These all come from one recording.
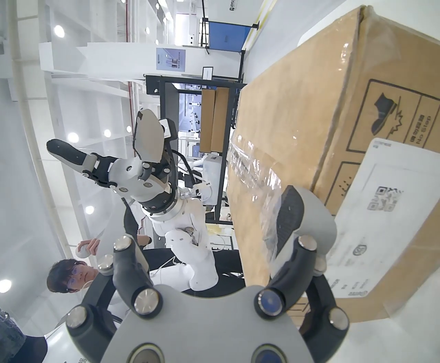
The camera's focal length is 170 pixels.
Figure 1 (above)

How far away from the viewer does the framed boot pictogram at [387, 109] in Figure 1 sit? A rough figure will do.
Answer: 3 inches
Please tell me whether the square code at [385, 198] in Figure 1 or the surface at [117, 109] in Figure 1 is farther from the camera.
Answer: the surface at [117, 109] in Figure 1
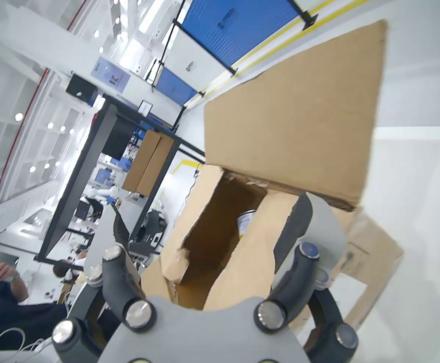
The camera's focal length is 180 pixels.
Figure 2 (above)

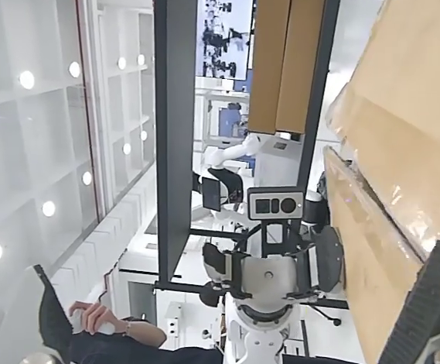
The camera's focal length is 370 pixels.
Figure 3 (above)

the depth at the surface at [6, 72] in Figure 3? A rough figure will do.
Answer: 175 inches
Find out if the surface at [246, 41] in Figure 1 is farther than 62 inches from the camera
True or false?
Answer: true
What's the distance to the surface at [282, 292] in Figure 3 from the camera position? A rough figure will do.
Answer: 14 inches
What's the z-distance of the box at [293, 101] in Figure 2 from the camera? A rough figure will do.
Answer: 7 inches
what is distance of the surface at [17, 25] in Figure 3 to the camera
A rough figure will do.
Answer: 175 inches
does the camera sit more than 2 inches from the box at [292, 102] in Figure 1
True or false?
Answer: true
